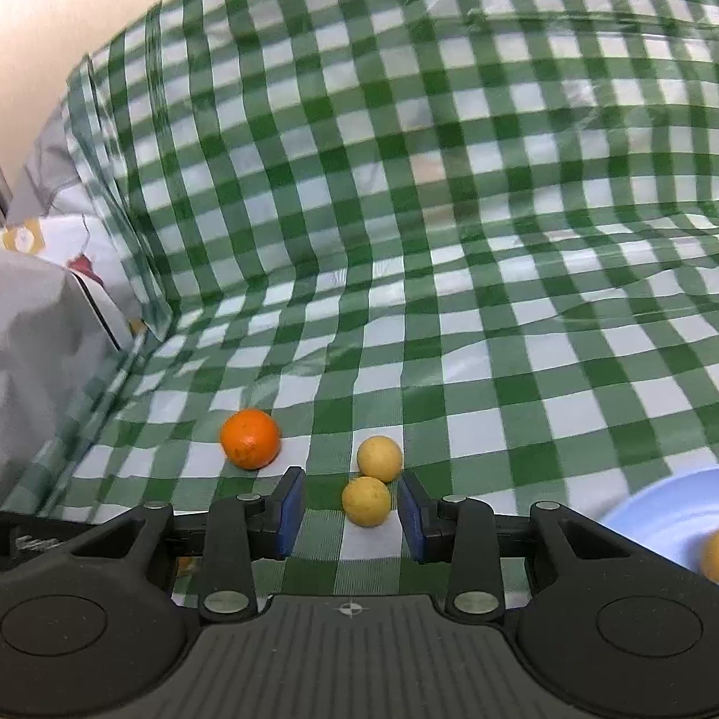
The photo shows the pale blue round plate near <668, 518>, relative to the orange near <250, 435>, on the right.
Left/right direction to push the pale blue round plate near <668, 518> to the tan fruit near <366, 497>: left.
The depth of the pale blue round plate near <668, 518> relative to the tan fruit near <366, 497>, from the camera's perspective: closer.
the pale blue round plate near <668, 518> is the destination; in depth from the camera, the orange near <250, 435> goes closer
